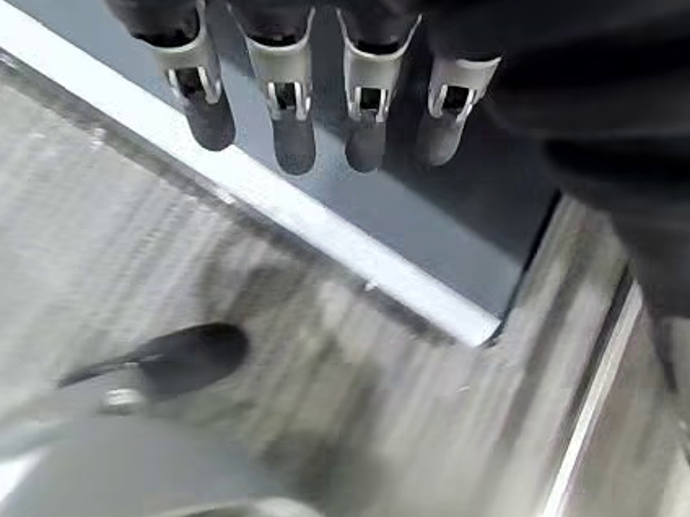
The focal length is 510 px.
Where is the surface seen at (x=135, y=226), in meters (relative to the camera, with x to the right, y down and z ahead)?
(-0.209, -0.032, 0.519)

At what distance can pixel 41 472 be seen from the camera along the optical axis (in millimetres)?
216

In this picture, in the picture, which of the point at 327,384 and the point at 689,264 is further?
the point at 327,384

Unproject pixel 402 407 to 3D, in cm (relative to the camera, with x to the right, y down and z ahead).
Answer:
(6.4, 16.4, 56.9)

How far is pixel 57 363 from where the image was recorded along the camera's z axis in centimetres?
50.3

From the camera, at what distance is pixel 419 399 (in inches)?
22.59

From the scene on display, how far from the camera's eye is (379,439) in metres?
0.563

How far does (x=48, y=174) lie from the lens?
50.3cm

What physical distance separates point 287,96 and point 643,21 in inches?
4.92

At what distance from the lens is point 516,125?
0.234 feet

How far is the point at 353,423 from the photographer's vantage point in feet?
1.831

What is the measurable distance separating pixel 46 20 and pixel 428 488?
0.574 metres

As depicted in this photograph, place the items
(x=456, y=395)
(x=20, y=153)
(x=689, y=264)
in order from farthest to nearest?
(x=456, y=395)
(x=20, y=153)
(x=689, y=264)

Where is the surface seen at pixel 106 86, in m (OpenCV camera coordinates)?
(-0.191, -0.139, 0.412)

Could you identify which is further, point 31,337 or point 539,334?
point 539,334

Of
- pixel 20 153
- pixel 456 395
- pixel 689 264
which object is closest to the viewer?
pixel 689 264

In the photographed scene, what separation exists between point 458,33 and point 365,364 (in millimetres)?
520

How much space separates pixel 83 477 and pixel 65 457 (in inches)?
0.95

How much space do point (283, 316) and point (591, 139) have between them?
49.8 cm

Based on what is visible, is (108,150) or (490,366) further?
(490,366)

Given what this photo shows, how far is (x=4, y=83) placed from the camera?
49.6 centimetres

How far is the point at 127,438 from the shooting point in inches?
9.68

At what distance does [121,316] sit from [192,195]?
138mm
